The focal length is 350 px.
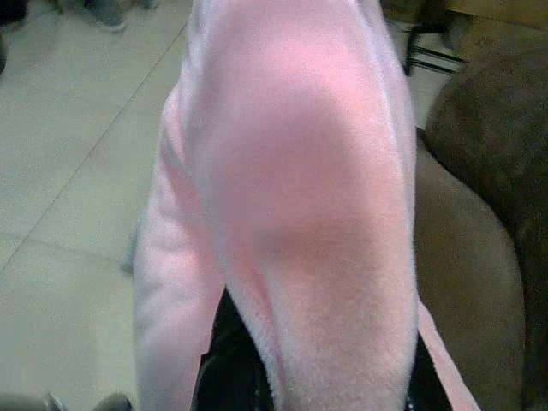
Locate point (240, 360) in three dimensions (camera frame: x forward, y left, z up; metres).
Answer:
(0.059, 0.006, -0.027)

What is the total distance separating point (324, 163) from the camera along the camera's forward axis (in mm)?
60

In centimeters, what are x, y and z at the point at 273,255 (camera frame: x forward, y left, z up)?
(6.1, 0.0, -0.9)

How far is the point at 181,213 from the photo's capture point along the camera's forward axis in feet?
0.395

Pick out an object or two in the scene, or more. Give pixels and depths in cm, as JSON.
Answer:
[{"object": "pink pillow", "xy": [300, 187], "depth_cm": 6.1}]

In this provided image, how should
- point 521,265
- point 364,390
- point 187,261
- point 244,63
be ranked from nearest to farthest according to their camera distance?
point 364,390 → point 244,63 → point 187,261 → point 521,265

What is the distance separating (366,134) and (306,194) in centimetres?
1.5

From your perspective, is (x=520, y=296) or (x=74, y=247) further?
(x=74, y=247)

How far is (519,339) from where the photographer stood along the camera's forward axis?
49.3cm

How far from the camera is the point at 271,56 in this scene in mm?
69

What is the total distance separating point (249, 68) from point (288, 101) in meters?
0.013

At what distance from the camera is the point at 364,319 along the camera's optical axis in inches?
2.15

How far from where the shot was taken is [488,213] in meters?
0.630

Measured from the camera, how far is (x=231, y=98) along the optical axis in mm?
73

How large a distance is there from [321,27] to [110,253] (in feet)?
3.062

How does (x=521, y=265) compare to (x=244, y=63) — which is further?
(x=521, y=265)

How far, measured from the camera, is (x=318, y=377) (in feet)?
0.178

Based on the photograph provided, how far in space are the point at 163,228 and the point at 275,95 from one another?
78 mm
